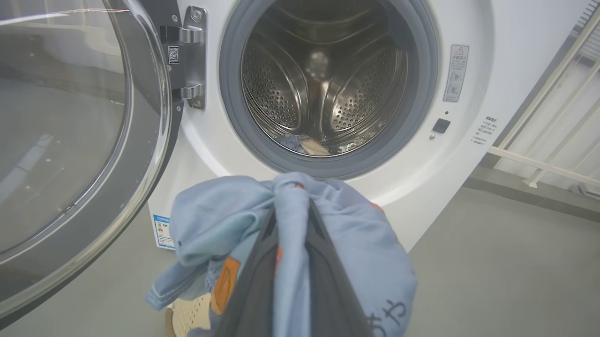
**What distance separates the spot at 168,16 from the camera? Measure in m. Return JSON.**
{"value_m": 0.234}

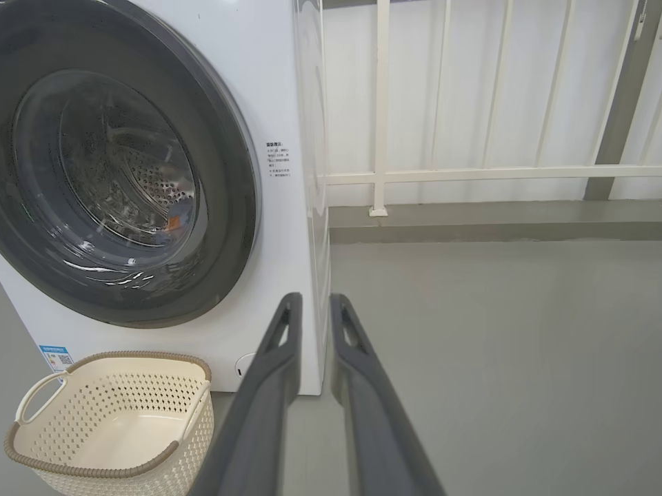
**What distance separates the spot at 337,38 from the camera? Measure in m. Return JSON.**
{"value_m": 1.056}

